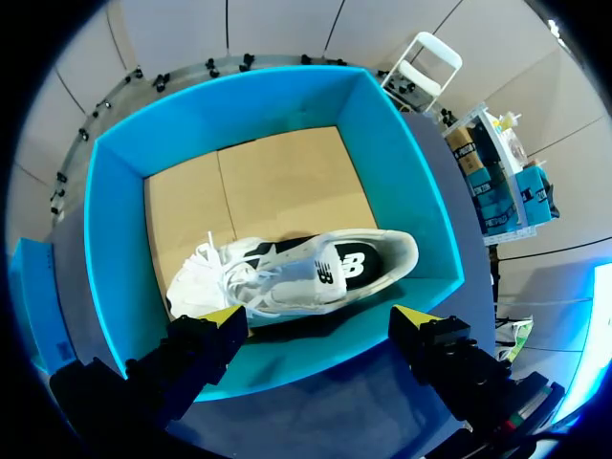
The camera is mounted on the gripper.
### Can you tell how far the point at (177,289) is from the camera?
Around 181 mm.

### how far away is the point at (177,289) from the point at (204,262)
Around 57 mm.

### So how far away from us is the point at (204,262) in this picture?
Around 176 mm.

